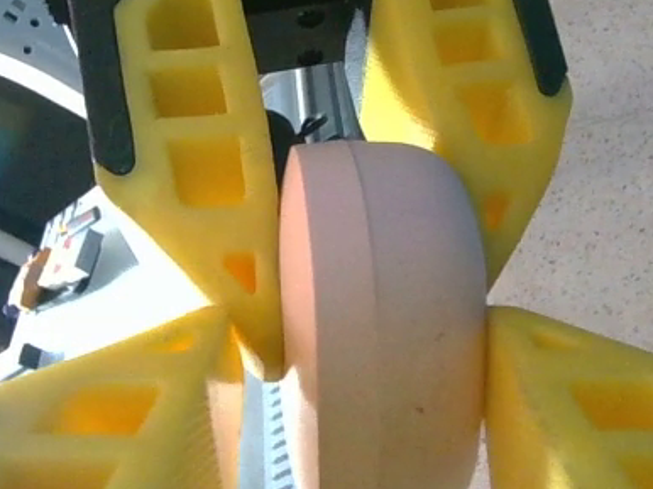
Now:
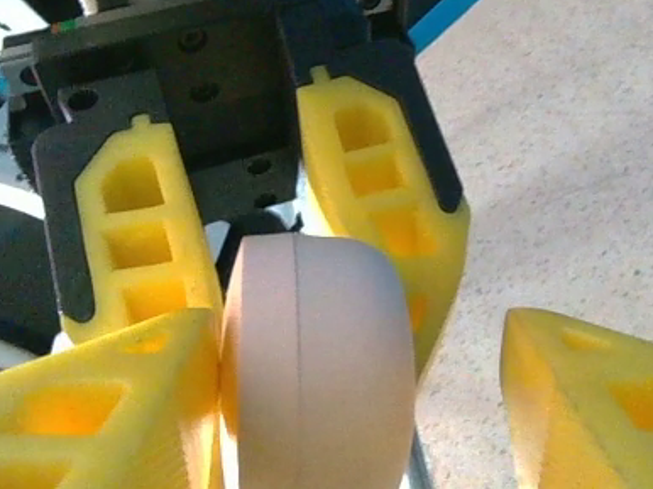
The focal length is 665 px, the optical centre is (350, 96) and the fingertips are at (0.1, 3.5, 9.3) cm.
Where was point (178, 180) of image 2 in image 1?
[236, 19]
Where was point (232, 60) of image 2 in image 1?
out of view
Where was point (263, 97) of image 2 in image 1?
out of view
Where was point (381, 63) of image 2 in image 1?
out of view
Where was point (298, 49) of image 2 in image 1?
out of view
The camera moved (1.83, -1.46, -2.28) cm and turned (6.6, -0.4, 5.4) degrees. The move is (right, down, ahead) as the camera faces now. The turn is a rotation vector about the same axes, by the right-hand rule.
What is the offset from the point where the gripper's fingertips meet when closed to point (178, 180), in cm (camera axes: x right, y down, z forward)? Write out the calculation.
Same point in image 1: (236, 19)
Lens distortion: small
Without the rotation = (236, 19) rotated by (-6.6, 0.4, -5.4) degrees = (238, 107)
Disparity in y = 107 - 180 = -73 px
Pixels from centre = 107 - 96 = 11 px
Depth = (focal length * move down - pixels from centre * move ahead) / disparity = (665 * (-1.46) - 11 * (-2.28)) / (-73) = (-970.9 - (-25.08)) / (-73) = -945.82 / (-73) = 13.0 cm
Right of the camera = (x - centre x) * depth / focal length = (178 - 350) * 13.0 / 665 = -3.4 cm
Down from the camera = (y - centre y) * depth / focal length = (180 - 96) * 13.0 / 665 = 1.6 cm
Offset = (right, down, depth) - fingertips = (-3.4, 1.6, 13.0) - (0.1, 3.5, 9.3) = (-3.5, -1.9, 3.7) cm
Would the fingertips close on that exact spot? no
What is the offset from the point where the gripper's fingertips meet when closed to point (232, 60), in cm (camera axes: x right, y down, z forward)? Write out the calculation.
Same point in image 1: out of view, so can't triangulate
Estimated depth ~ 15.1 cm
Right of the camera = (x - centre x) * depth / focal length = (232 - 350) * 15.1 / 665 = -2.7 cm
Down from the camera = (y - centre y) * depth / focal length = (60 - 96) * 15.1 / 665 = -0.8 cm
Offset = (right, down, depth) - fingertips = (-2.7, -0.8, 15.1) - (0.1, 3.5, 9.3) = (-2.8, -4.3, 5.8) cm
Would the fingertips close on that exact spot? no
